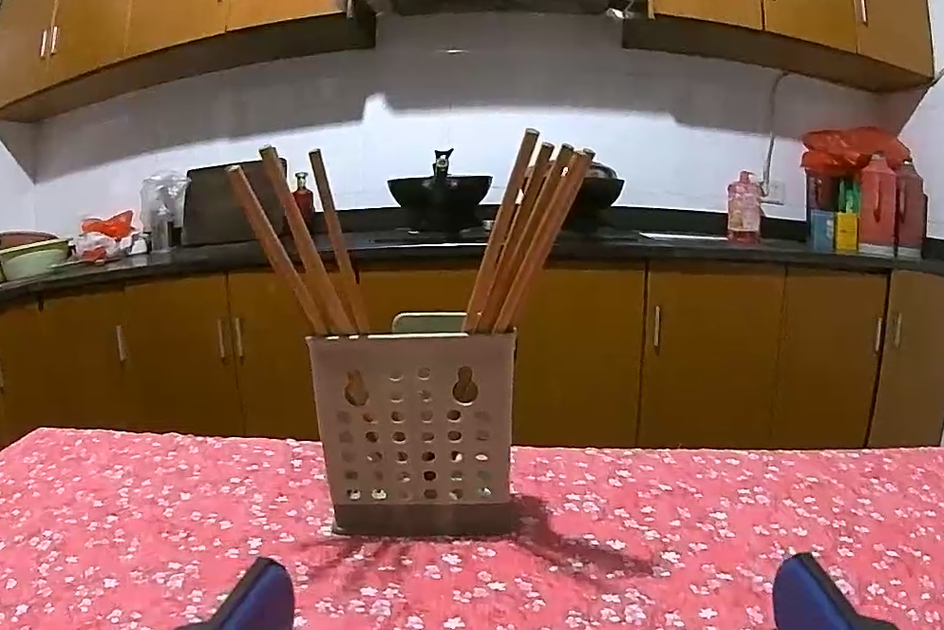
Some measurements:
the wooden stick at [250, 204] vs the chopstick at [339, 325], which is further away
chopstick
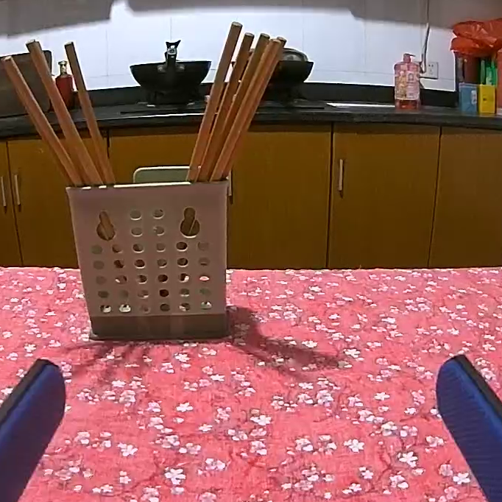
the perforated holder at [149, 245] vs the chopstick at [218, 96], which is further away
perforated holder
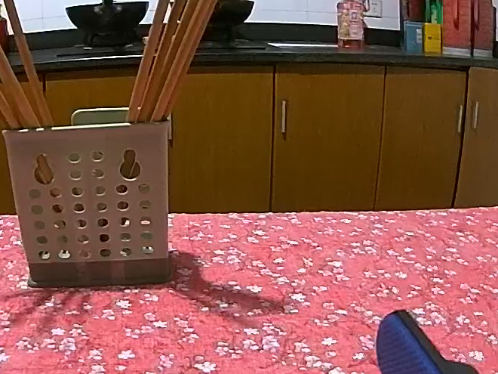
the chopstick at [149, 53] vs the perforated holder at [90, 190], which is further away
perforated holder
